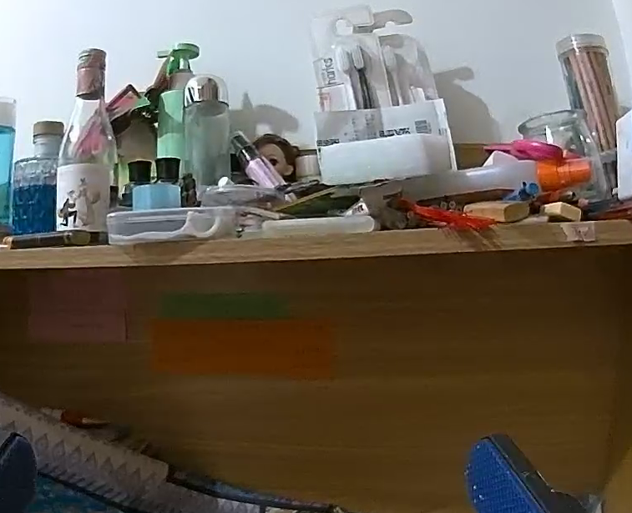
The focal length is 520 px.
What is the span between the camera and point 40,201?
385 millimetres

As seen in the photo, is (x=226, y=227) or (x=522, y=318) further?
(x=522, y=318)

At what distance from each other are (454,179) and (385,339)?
0.728 feet

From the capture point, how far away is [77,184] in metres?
0.366

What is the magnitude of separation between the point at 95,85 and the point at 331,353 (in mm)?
343

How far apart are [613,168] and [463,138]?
0.546ft

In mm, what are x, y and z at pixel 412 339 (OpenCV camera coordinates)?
(98, 82, 513)

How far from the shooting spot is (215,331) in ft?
1.782

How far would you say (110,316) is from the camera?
0.560 meters

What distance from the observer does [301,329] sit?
530 mm

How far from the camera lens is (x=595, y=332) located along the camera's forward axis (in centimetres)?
48.1

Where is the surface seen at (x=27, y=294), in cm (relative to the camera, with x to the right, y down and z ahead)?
(-36.0, 4.4, 57.6)

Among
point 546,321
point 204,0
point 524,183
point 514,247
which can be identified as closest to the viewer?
point 514,247

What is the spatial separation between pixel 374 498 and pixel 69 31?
0.689m

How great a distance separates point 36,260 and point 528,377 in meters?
0.470

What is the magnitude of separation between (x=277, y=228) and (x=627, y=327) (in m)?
0.379

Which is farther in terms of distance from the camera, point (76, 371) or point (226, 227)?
point (76, 371)

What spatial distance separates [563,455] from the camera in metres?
0.486

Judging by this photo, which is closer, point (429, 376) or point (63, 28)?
point (429, 376)

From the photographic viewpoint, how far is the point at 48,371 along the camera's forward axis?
0.574 metres

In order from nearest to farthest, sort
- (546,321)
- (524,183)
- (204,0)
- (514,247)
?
1. (514,247)
2. (524,183)
3. (546,321)
4. (204,0)

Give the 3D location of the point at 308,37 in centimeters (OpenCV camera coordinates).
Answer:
(-0.3, -24.4, 54.0)

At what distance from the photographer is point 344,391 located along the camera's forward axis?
52.4cm
